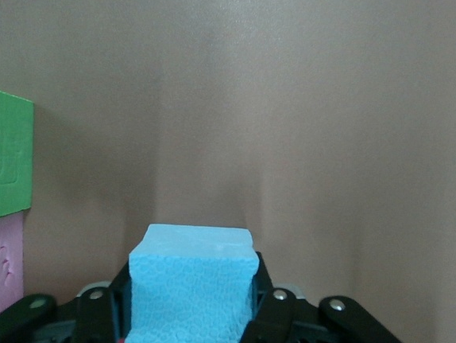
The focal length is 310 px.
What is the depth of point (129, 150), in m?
0.180
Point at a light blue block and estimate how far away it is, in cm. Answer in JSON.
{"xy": [193, 273], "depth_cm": 13.1}
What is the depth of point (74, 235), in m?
0.178
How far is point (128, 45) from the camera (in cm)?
18.0
